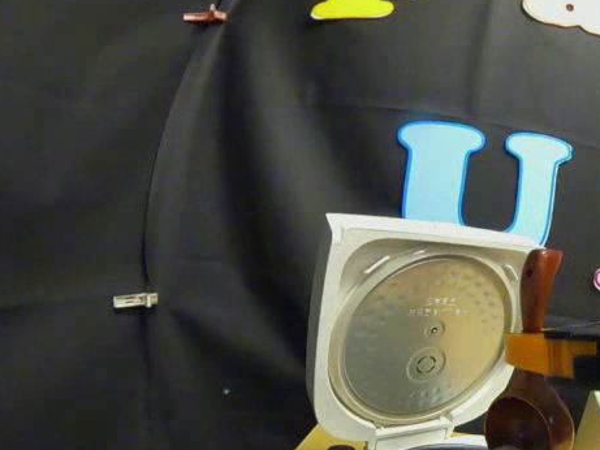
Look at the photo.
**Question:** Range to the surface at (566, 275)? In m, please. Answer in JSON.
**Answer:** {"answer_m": 0.640}

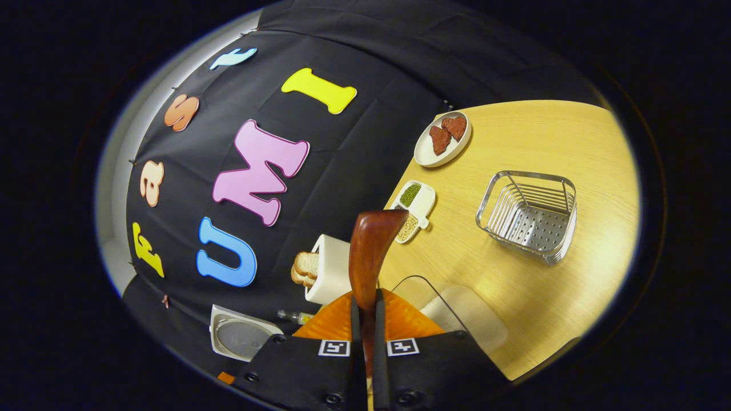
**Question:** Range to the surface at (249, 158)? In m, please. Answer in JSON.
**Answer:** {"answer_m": 0.548}

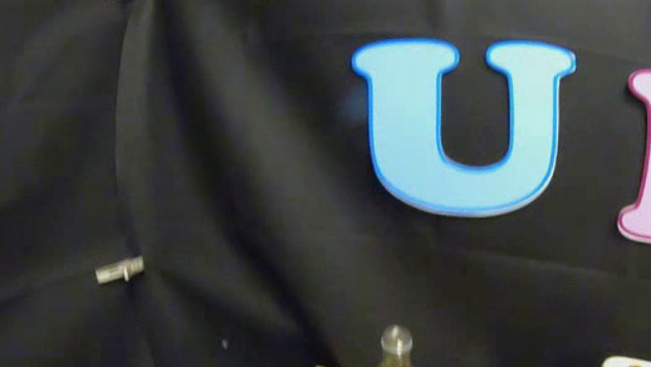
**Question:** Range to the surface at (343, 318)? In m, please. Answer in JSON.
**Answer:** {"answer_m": 0.645}

